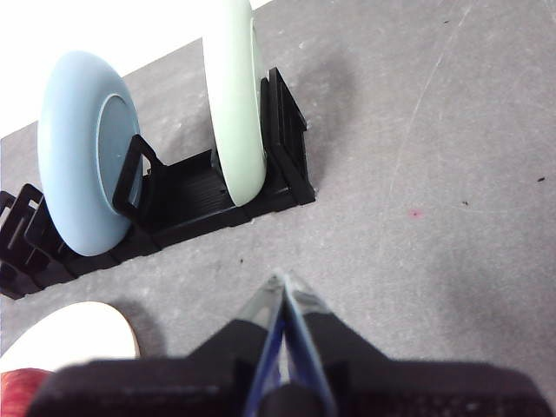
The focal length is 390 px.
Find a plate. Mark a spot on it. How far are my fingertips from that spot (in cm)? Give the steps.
Where the fingertips would meet: pixel (284, 282), depth ≈ 13.4 cm
Plate: pixel (88, 122), depth ≈ 32.7 cm
Ahead = object depth - fingertip depth = 32.7 - 13.4 = 19.3 cm
Right of the fingertips ≈ -16.3 cm
Down from the fingertips ≈ -9.7 cm
Distance = √(ahead² + right² + down²) = √(19.3² + (-16.3)² + (-9.7)²) = 27.1 cm
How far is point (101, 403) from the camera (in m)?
0.05
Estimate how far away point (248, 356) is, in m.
0.08
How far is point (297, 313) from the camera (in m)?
0.10
